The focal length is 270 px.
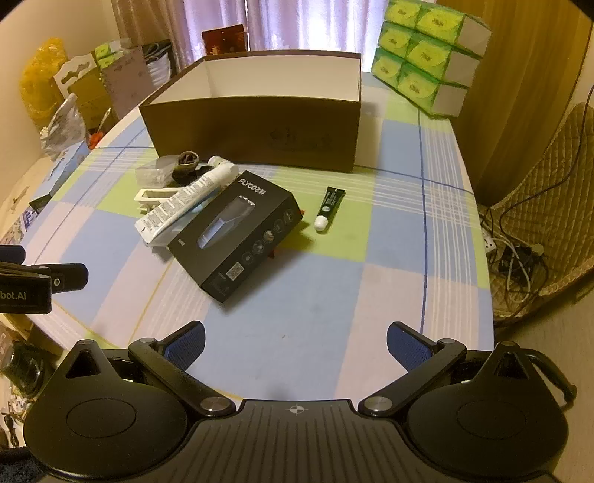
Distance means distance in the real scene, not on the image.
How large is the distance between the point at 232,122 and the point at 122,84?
1.27 m

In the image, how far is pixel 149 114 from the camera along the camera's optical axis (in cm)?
35.1

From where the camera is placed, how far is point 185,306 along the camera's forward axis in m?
0.28

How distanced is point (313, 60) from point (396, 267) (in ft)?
1.45

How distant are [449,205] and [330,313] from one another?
24.8cm

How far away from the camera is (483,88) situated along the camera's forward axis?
595 mm

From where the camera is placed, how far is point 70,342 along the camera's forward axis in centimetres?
25.1

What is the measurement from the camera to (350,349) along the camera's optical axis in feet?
0.84

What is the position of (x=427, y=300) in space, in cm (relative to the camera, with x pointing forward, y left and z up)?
(28.1, -14.7, -4.8)

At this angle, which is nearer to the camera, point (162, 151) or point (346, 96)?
point (162, 151)

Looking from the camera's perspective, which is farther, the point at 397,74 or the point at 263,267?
the point at 397,74

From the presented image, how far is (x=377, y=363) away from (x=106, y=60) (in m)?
1.78

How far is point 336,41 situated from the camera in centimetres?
113.7

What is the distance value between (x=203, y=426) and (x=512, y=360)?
9.0 centimetres

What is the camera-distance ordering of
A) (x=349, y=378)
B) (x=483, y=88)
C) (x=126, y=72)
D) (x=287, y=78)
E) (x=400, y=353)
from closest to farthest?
(x=400, y=353) → (x=349, y=378) → (x=287, y=78) → (x=483, y=88) → (x=126, y=72)

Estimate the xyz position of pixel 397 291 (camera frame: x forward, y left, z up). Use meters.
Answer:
(0.291, -0.113, -0.038)

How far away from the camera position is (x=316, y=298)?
0.951 ft

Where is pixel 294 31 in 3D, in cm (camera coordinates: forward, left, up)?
(110.3, 0.1, 118.4)

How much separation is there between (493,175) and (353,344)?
3.097 ft

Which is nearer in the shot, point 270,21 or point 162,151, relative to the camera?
point 162,151

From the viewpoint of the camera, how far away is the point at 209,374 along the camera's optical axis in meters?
0.24

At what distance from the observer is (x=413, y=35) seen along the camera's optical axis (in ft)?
1.40

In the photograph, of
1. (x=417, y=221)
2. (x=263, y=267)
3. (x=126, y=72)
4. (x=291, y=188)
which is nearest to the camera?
(x=263, y=267)
